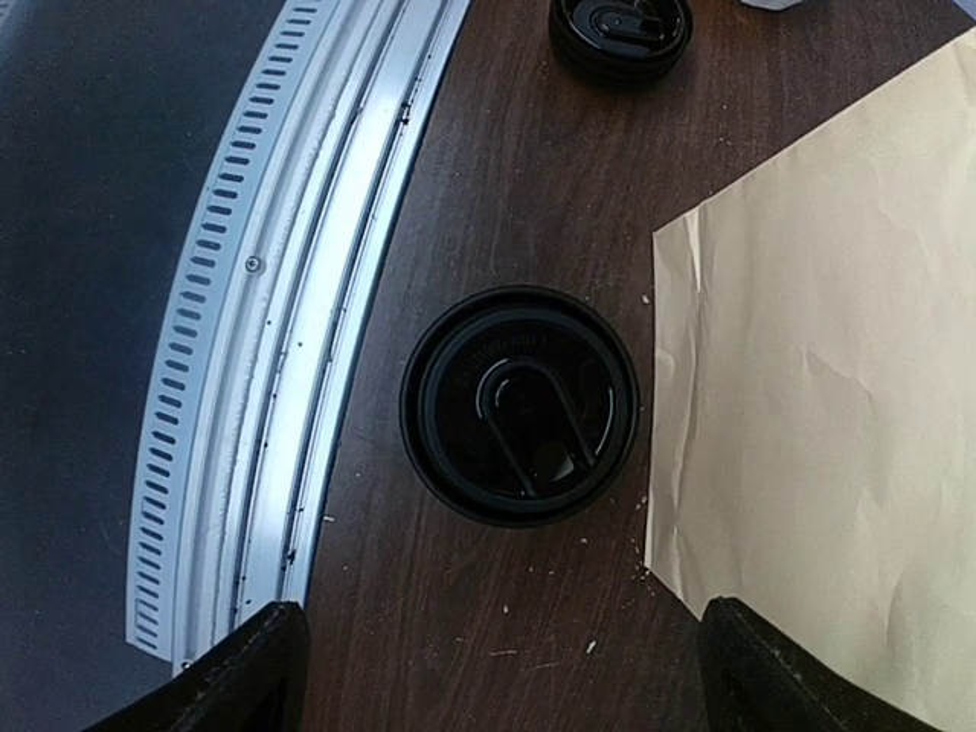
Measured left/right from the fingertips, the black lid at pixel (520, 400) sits 0.6 centimeters right.
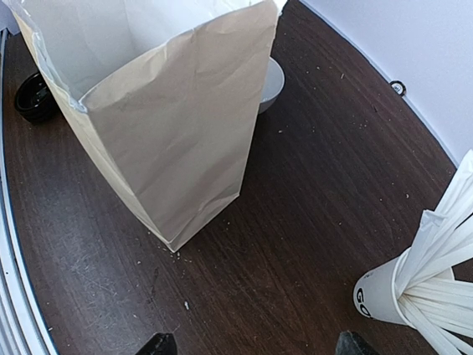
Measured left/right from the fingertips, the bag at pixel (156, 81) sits 4.1 centimeters left.
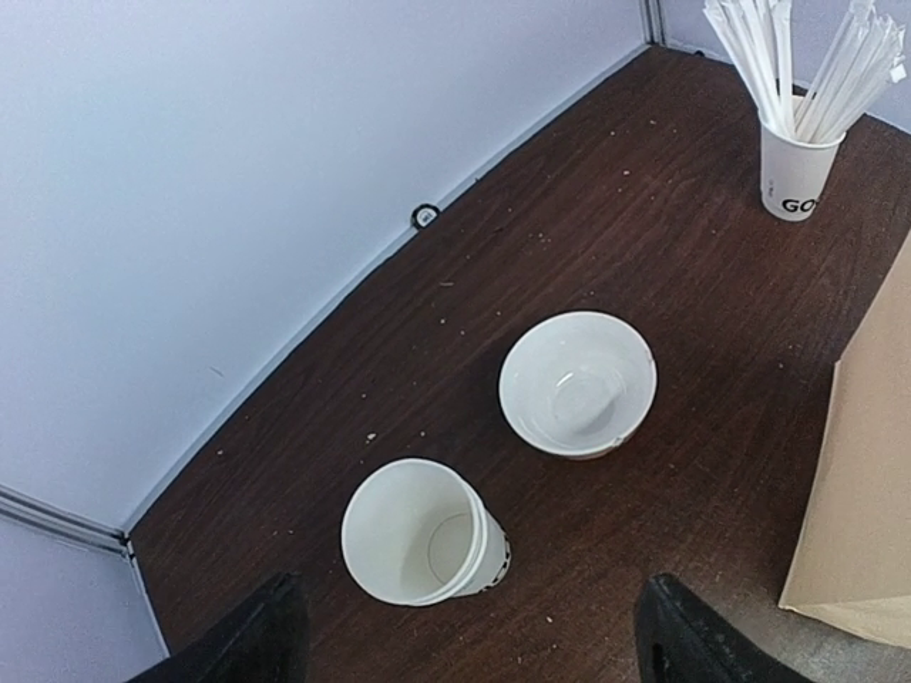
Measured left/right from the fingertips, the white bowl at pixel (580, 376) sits 8.9 centimeters right.
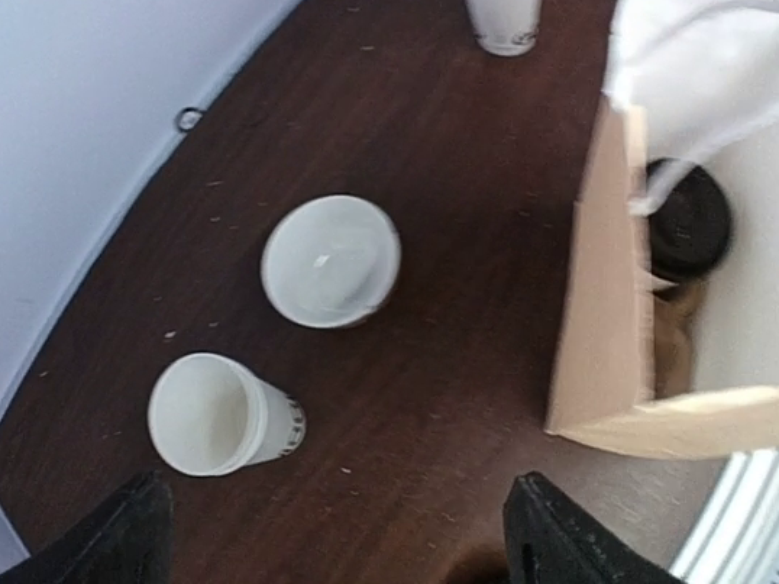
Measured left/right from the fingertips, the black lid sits 23.2 centimeters right.
